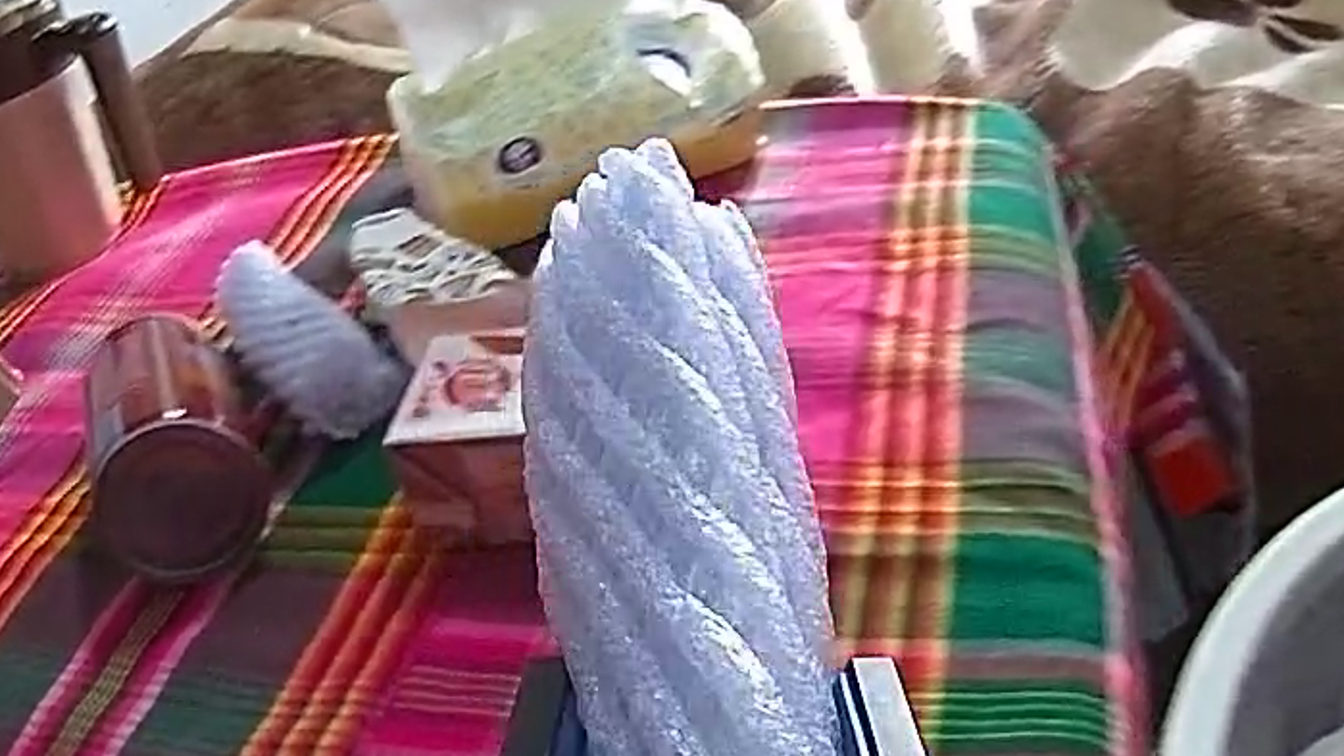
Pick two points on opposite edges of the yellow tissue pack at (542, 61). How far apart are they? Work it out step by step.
Real span: about 14.1 cm
Endpoints: (393, 114), (711, 2)
Apparent span = sqrt((711 - 393)^2 + (114 - 2)^2) = 337 px
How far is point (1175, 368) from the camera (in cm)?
51.7
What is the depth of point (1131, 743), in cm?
22.7
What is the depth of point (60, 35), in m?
0.49
